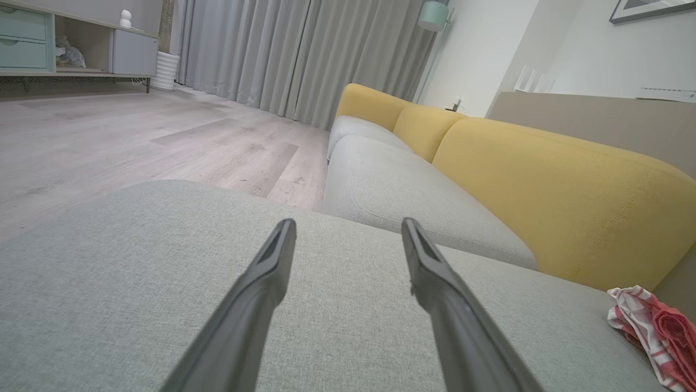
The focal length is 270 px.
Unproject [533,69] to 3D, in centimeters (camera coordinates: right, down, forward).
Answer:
(119.1, -88.2, 164.9)

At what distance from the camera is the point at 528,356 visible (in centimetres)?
26.5

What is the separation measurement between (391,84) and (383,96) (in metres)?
0.913

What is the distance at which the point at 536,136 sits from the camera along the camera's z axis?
0.956m

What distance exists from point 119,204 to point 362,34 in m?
3.610

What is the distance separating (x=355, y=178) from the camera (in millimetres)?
815

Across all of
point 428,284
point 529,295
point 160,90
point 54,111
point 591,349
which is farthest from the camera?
point 160,90

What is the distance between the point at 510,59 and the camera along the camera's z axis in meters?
1.654

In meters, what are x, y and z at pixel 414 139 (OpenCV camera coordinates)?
(0.516, -0.525, 2.058)

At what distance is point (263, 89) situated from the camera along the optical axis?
3365mm

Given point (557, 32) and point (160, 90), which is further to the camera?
point (160, 90)

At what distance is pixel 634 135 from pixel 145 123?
242.1 cm

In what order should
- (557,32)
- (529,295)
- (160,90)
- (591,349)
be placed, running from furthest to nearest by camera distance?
1. (160,90)
2. (557,32)
3. (529,295)
4. (591,349)

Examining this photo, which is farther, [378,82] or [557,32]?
[378,82]

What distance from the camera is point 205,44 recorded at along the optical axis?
3.127 meters

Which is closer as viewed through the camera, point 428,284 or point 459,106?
point 428,284

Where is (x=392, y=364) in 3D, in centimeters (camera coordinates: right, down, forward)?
(3.7, 12.9, 21.5)

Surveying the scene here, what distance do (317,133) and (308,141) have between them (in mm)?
642

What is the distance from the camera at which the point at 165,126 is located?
5.583 feet

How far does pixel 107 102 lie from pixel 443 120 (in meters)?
2.278

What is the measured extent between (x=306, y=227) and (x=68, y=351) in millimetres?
266

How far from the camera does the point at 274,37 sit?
315.2cm

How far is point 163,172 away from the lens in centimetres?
115.4
